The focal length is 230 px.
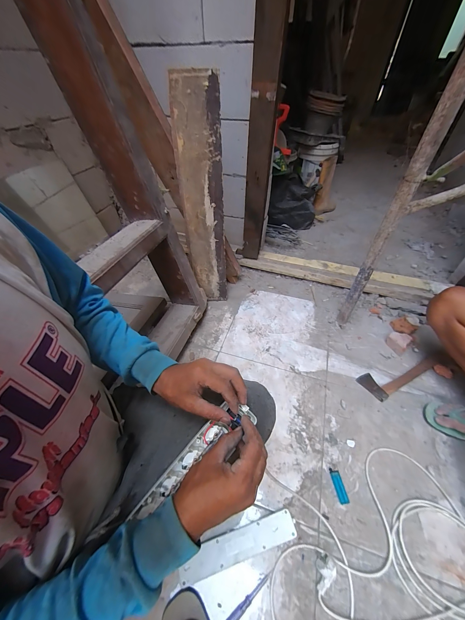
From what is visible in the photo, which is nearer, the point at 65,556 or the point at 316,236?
the point at 65,556

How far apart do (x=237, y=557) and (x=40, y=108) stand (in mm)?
1625

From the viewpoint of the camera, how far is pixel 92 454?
0.301 m

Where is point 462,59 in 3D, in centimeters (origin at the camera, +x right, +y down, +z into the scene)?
(43.9, -47.8, 44.2)

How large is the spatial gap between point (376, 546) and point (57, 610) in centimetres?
64.2

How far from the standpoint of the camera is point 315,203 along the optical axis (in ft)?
5.199

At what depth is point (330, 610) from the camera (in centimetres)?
46.7

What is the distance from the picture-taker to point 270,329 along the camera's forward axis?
965 millimetres

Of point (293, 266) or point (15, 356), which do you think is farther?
point (293, 266)

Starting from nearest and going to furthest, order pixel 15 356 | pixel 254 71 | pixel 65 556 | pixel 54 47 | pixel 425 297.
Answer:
1. pixel 15 356
2. pixel 65 556
3. pixel 54 47
4. pixel 254 71
5. pixel 425 297

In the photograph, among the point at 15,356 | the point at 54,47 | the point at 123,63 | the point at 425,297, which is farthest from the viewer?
the point at 425,297

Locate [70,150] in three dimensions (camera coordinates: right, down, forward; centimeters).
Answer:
(-74.8, -73.8, 107.0)

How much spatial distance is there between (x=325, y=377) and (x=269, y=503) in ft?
1.357

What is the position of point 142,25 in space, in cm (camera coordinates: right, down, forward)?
(-32.6, -102.8, 83.5)

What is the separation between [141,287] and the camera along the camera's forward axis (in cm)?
115.5

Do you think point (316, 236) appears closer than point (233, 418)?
No

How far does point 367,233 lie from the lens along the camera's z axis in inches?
57.21

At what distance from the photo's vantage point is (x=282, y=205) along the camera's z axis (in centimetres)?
145.4

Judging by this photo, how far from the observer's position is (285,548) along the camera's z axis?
527 millimetres

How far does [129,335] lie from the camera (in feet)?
1.298

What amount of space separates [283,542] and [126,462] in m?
0.428

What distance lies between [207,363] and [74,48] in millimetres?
704

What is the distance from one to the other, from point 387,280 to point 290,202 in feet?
2.428
